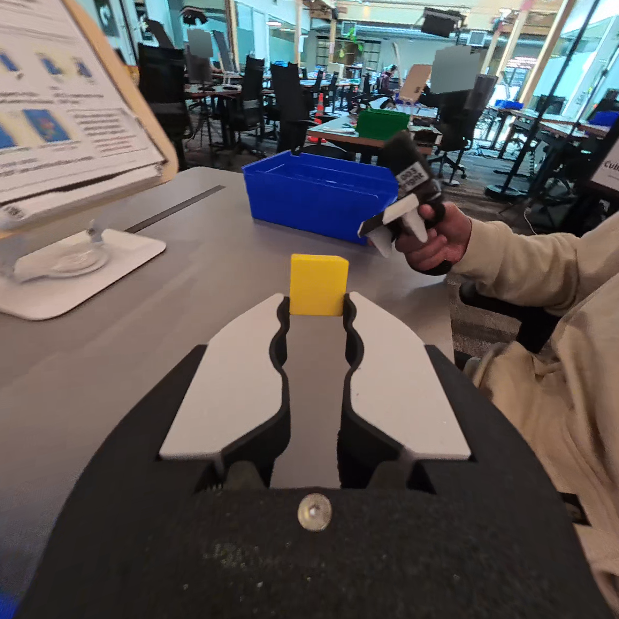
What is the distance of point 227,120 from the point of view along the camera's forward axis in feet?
11.616

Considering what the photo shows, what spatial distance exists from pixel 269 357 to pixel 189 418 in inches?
1.09

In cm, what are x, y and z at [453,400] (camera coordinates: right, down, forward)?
(3.8, 2.4, 7.2)

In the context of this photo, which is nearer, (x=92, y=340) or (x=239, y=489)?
(x=239, y=489)

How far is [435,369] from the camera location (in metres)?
0.082

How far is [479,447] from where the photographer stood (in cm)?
6.1

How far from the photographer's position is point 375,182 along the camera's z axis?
26.32 inches

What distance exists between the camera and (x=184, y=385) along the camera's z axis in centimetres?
7.9

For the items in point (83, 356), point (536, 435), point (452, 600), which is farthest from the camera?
point (536, 435)

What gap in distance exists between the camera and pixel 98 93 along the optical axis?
386 millimetres

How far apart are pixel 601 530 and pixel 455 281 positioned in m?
1.780

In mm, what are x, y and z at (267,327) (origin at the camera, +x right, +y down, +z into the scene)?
(-15, 7, 102)

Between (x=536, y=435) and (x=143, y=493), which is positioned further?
(x=536, y=435)

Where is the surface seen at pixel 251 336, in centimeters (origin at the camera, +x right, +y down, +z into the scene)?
(-2.0, 1.0, 9.7)

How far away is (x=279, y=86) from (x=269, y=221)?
209.8 cm

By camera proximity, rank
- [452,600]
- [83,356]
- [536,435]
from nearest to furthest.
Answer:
[452,600]
[83,356]
[536,435]

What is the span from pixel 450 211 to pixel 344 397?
15.39 inches

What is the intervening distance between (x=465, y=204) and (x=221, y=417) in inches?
145.32

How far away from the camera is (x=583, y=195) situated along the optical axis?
240.6 cm

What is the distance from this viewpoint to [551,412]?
36.5 cm

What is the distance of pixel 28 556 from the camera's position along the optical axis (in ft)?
0.618

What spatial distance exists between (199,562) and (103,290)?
0.463m
